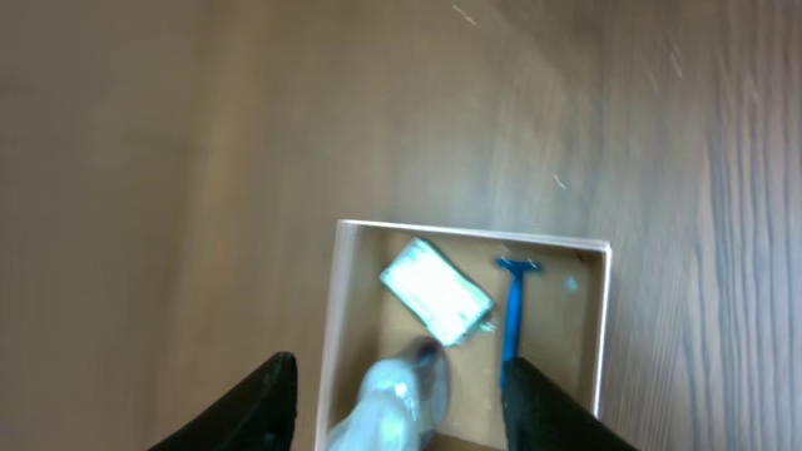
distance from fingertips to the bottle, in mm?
203

